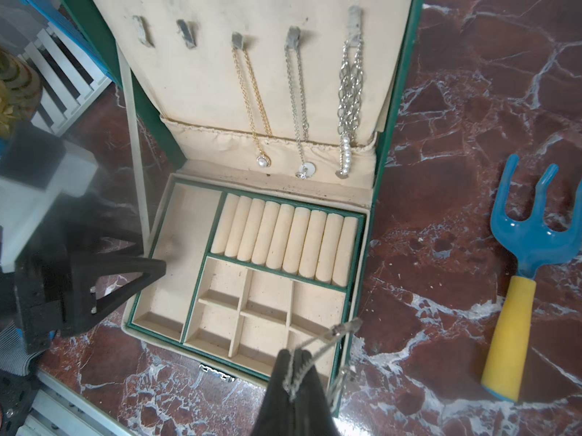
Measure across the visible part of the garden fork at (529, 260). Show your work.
True size ≈ 21.5 cm
Endpoints: (501, 399), (549, 166)
Apparent size = sqrt((549 - 501)^2 + (399 - 166)^2) = 238 px
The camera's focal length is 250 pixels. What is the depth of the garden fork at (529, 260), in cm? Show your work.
Distance from the camera = focal length * true size / apparent size = 250 * 21.5 / 238 = 22.6 cm
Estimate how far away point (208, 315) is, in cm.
26.0
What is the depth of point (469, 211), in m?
0.267
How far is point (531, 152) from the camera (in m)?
0.266
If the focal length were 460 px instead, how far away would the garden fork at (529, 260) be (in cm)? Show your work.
Distance from the camera = focal length * true size / apparent size = 460 * 21.5 / 238 = 41.6 cm
